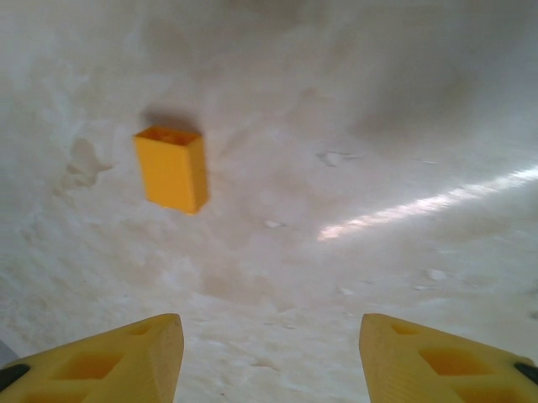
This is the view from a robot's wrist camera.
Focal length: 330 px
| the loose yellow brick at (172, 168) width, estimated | 3 cm. |
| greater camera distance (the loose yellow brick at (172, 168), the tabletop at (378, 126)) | The loose yellow brick. |
